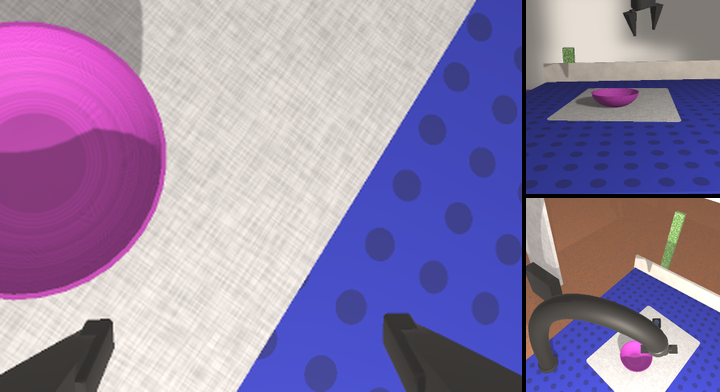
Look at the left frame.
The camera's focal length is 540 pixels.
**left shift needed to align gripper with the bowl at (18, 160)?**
Yes

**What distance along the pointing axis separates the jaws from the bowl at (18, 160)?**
It's 8.4 in.

